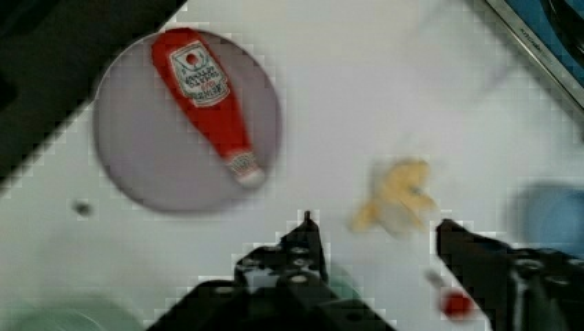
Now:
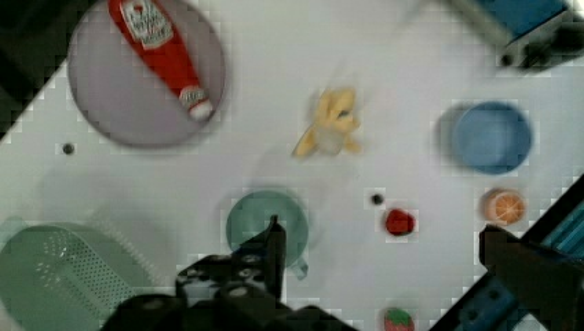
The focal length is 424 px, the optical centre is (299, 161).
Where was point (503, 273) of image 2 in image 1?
on the gripper
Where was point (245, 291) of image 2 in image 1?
on the gripper
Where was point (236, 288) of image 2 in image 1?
on the gripper
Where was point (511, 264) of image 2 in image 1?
on the gripper
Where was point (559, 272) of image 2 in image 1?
on the gripper
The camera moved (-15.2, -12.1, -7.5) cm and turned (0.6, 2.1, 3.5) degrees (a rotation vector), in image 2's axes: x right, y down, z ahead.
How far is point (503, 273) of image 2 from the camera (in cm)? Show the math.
Match in image 1: it moves with the camera, so can't triangulate
Estimated depth: about 15.3 cm
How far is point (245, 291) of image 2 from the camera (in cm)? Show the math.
Match in image 1: it moves with the camera, so can't triangulate
Estimated depth: about 10.3 cm
